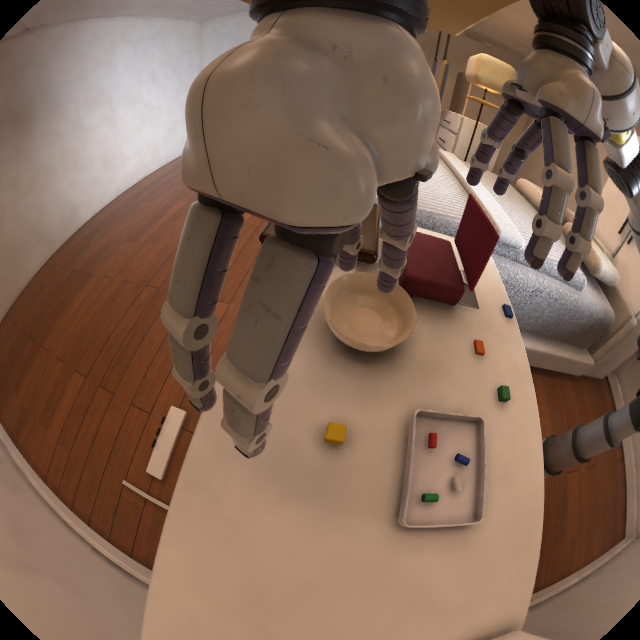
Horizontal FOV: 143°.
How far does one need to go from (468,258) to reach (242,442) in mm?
496

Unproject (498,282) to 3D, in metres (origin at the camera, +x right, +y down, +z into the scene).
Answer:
(0.455, -0.096, 0.539)

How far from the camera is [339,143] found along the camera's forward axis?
65 mm

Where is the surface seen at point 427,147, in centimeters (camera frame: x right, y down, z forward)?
(4.8, -7.7, 8.9)

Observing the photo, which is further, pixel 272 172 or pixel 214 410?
pixel 214 410

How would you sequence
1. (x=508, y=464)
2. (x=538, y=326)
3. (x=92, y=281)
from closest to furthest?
1. (x=508, y=464)
2. (x=538, y=326)
3. (x=92, y=281)

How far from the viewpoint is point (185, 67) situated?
237.8 centimetres

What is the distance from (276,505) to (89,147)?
386.6 centimetres

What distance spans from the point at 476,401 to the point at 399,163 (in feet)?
1.28

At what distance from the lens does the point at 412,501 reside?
0.830ft

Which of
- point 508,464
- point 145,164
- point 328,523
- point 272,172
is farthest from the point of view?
point 145,164

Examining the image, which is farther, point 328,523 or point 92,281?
point 92,281

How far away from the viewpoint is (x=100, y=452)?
80.9 cm

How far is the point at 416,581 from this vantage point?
0.18 m

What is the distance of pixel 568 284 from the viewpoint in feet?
2.89

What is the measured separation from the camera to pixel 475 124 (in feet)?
5.71

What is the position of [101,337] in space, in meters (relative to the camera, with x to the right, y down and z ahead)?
(-1.378, 0.110, 1.201)

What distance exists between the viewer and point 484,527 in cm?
22.1

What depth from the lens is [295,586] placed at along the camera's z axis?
7.13 inches

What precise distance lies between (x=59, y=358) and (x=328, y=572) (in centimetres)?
194.3

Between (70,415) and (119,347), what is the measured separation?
53.0 cm

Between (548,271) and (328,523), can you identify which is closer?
(328,523)

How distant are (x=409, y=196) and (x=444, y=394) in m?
0.31
